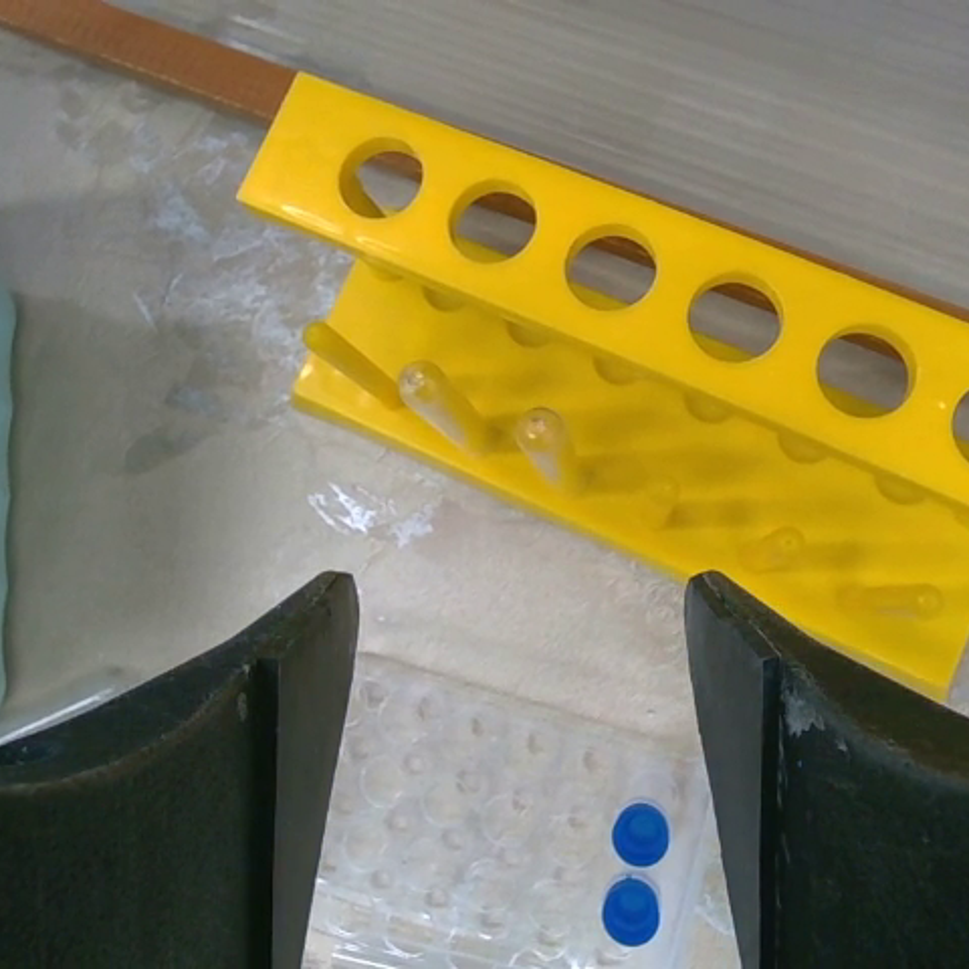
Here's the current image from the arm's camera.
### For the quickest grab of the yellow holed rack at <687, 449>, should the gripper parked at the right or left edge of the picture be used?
right

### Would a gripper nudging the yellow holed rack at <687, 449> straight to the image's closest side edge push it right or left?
right

